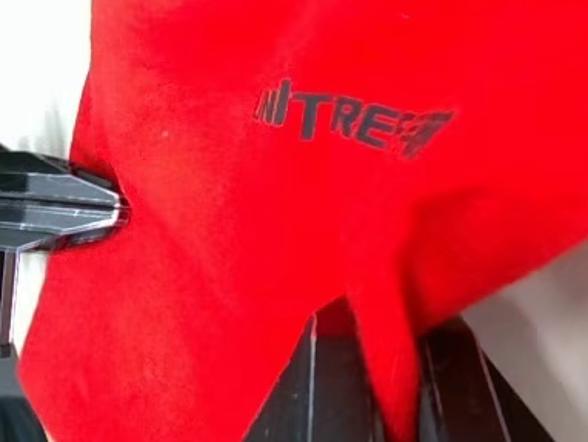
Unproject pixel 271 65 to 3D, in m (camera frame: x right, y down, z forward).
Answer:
(-0.004, -0.032, 0.128)

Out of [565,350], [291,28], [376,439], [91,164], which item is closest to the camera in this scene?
[376,439]

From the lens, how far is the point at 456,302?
0.079m

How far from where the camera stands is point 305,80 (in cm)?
11.5

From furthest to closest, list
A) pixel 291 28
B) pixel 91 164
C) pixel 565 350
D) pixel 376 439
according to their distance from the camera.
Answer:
pixel 91 164
pixel 291 28
pixel 565 350
pixel 376 439

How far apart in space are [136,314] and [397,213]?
10.5 centimetres

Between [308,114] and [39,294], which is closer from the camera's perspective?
[308,114]

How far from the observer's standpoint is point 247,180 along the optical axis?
12.4 centimetres

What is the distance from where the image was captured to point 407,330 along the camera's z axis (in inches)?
2.83

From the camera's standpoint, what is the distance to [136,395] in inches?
6.30

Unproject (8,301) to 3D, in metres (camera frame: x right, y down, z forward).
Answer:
(-0.107, 0.030, 0.233)

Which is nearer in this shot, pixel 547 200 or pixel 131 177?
pixel 547 200

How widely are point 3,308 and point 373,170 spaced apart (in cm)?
18.6

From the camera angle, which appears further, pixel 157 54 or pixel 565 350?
pixel 157 54

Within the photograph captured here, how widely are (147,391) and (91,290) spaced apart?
4.8 centimetres

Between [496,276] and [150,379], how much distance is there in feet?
0.341

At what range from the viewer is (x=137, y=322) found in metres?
0.165

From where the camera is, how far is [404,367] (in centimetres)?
6.8

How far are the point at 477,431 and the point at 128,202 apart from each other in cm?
14.0

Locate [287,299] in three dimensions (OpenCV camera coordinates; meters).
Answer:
(-0.001, 0.014, 0.110)

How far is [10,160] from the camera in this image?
0.664 feet

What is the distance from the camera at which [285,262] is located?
0.365 feet

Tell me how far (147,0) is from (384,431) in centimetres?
12.9
